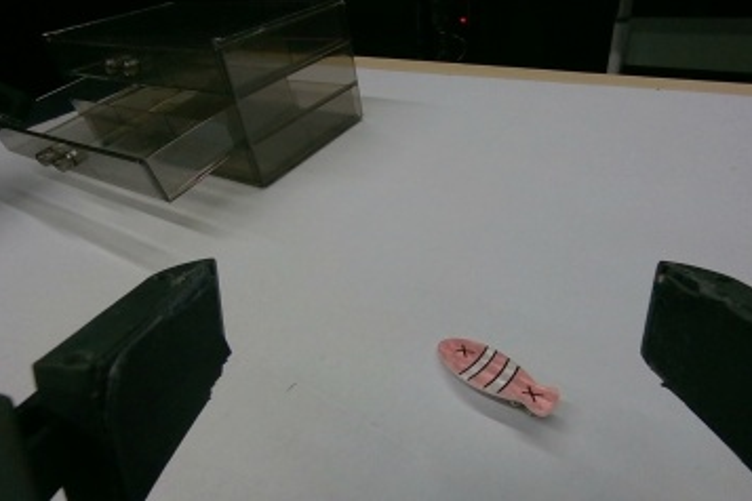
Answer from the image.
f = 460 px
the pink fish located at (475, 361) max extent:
5 centimetres
